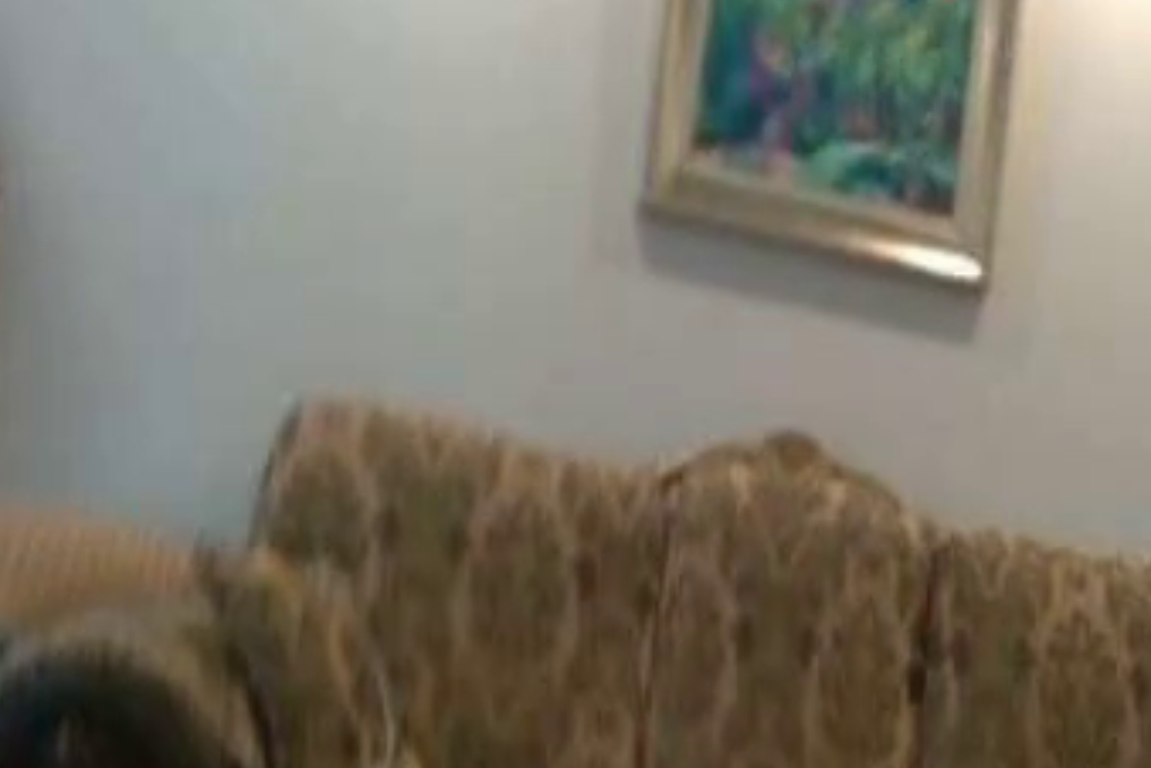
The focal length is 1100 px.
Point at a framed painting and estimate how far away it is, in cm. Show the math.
Pixel: (840, 45)
Edges: (668, 31), (1011, 75)
Size in the image = √((1011 - 668)² + (75 - 31)²) = 346 px
True size ≈ 76.3 cm
Depth = focal length · true size / size in the image = 1100 · 76.3 / 346 = 242.6 cm
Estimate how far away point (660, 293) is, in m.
2.345
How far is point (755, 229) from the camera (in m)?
2.372
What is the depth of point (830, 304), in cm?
240.5
